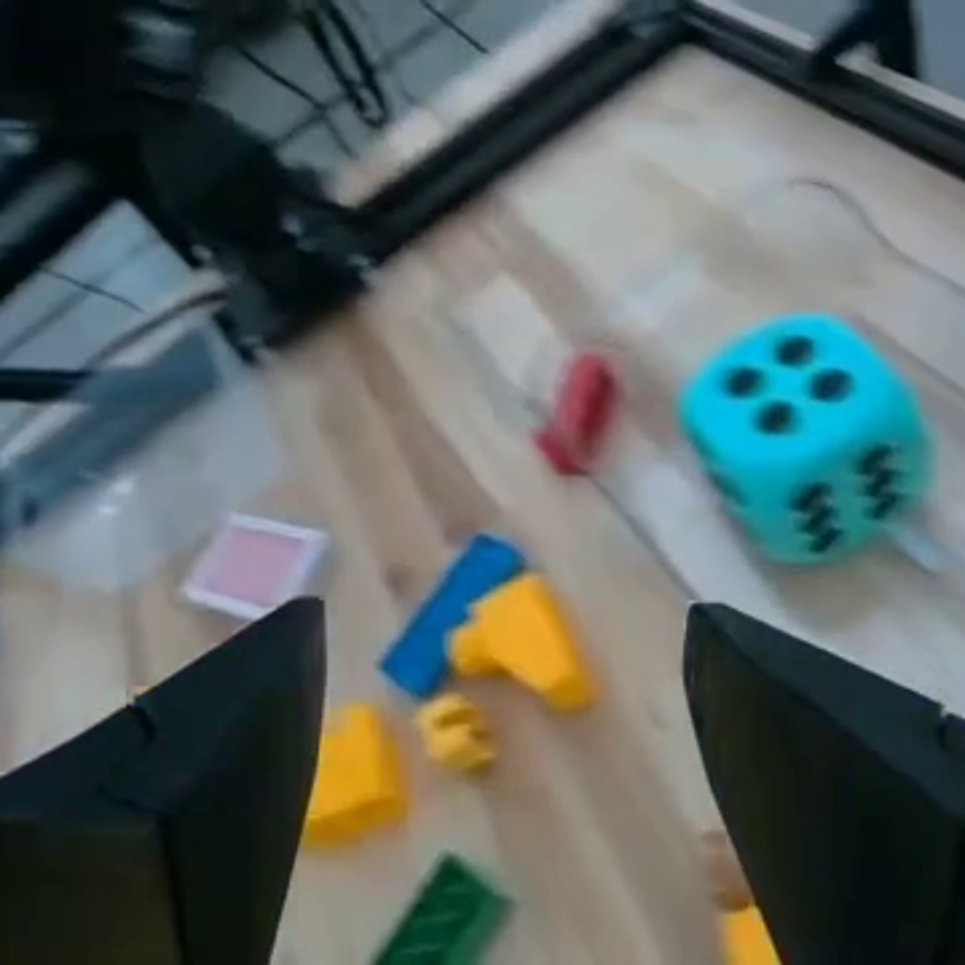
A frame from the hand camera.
If a robot that mixes up left and right were told to grab the one on the right in this view, which of the turquoise die located at <797, 411> or the small green brick located at <459, 910> would it grab? -> The small green brick.
Splitting the image down the middle, would the left piece hold less or more of the turquoise die located at <797, 411> than the right piece? -> Less.
